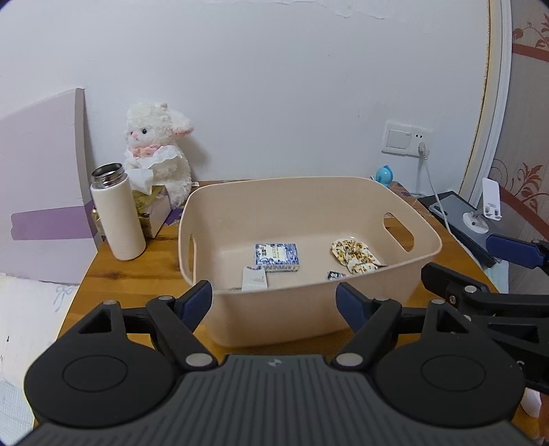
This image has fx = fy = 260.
From the camera's point of view, is point 263,219 or point 490,264 farther away?
point 490,264
Could you estimate how far point 427,80 is from the camera, in cm? Roughly is fine.
roughly 54 centimetres
How far into the scene is point 373,339, counting from the camera, in cm? Roughly is fine.
roughly 7 centimetres
How much distance lies between point 490,264 and point 427,80, point to point, in cm? Roughly is fine.
roughly 53 centimetres
